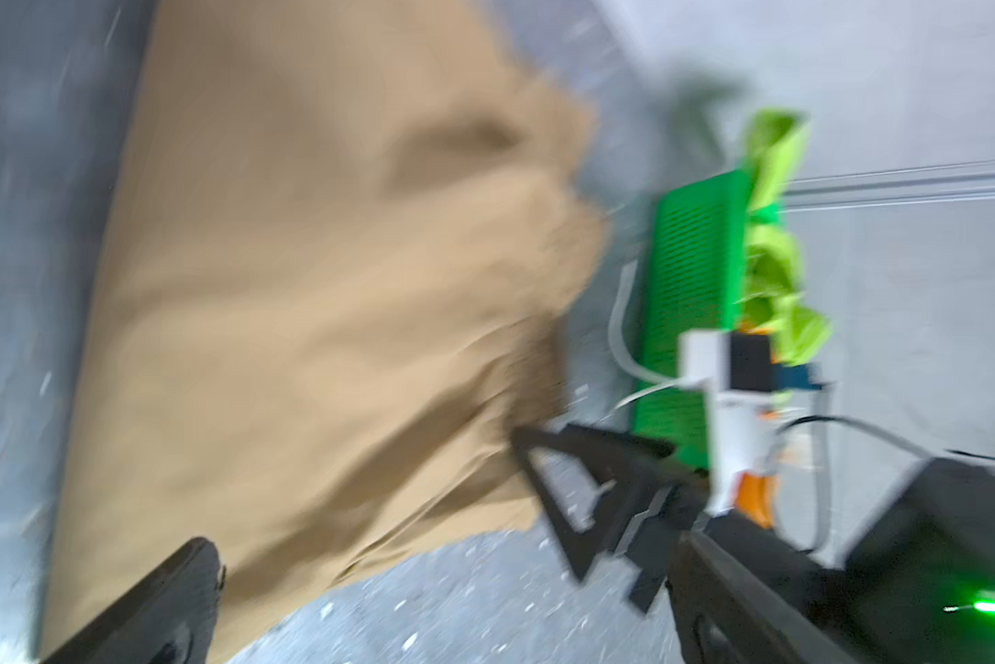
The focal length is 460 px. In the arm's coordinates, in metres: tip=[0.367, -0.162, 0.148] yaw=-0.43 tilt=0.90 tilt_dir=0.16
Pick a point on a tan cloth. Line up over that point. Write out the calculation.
Tan cloth: at (353, 244)
Going straight down, the gripper lands at: (218, 450)
Error right in the picture ≈ 0.050 m
Error up in the picture ≈ 0.075 m
Picture right, in the arm's axes = (cos(yaw), sin(yaw)) = (cos(-0.43), sin(-0.43)) = (0.909, -0.417)
Picture up, in the arm's axes = (-sin(yaw), cos(yaw)) = (0.417, 0.909)
Move = error right * picture right + error up * picture up = 0.050 * (0.909, -0.417) + 0.075 * (0.417, 0.909) = (0.077, 0.047) m
Target = tip + move = (0.367, -0.162) + (0.077, 0.047) = (0.444, -0.115) m
Distance to move = sqrt(0.077^2 + 0.047^2) = 0.090 m
Lined up before moving (within 0.02 m)? 0.090 >= 0.02, so no
